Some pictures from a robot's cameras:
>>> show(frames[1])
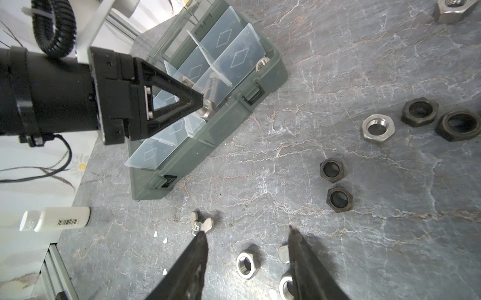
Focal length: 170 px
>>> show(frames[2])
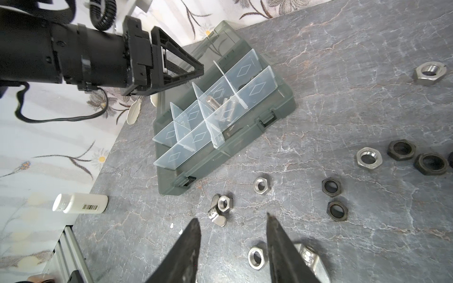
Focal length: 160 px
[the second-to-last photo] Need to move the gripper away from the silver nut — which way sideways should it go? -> left
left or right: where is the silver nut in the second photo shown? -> right
